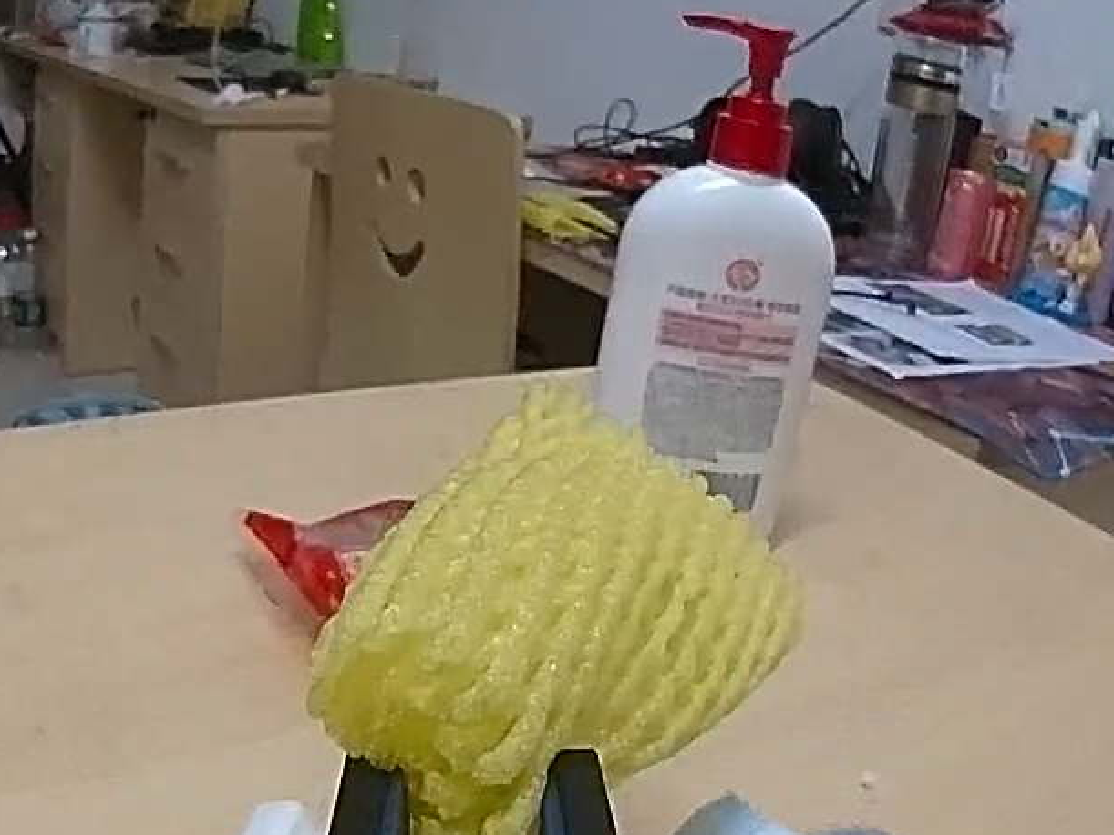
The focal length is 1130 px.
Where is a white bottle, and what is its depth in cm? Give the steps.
Pixel: (726, 247)
Edge pixels: (620, 246), (828, 292)
Size in the image = √((828 − 620)² + (292 − 246)²) = 213 px
True size ≈ 7.6 cm
Distance from the camera = focal length × true size ÷ size in the image = 1130 × 7.6 ÷ 213 = 40.3 cm
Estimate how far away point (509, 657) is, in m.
0.117
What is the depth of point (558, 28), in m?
1.711
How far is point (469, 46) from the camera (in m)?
1.920
